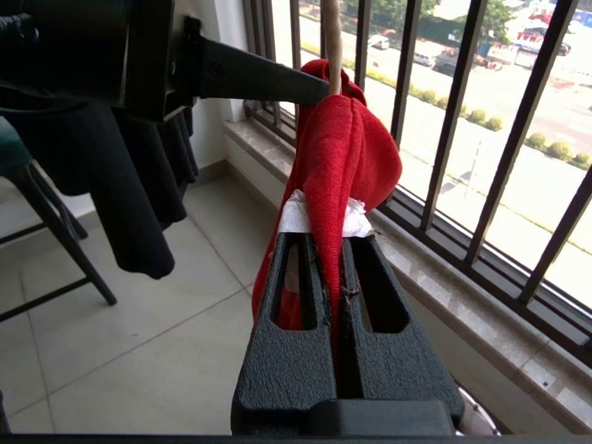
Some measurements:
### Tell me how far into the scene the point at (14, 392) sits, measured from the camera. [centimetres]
104.9

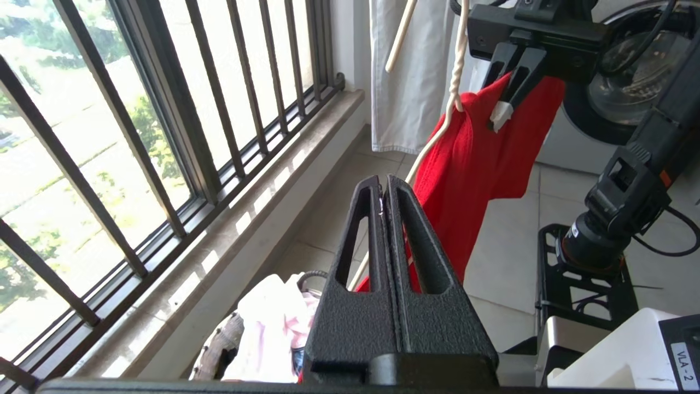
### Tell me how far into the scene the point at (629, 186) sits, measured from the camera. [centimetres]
50.2

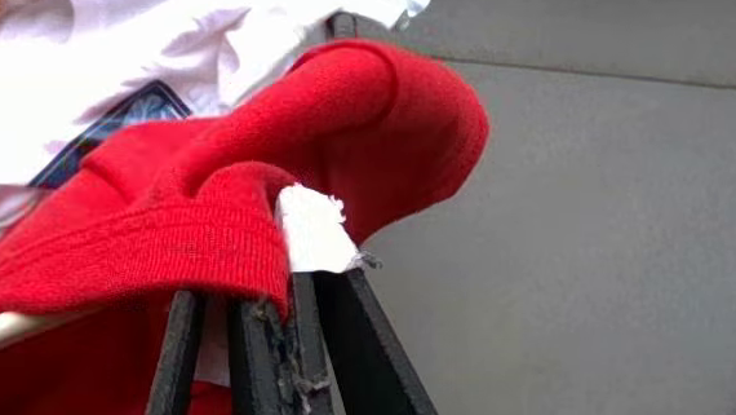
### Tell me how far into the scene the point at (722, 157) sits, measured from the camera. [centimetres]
81.3

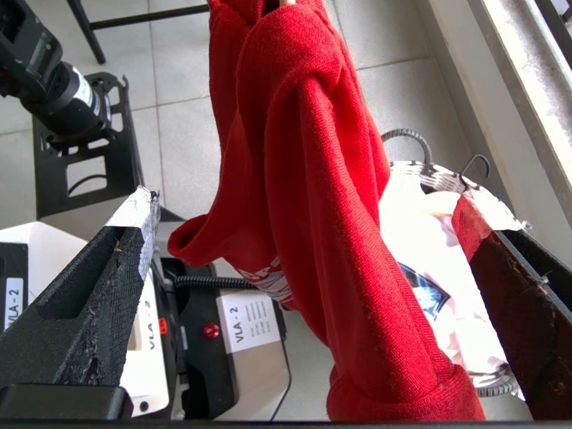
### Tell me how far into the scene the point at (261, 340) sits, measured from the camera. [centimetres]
67.8

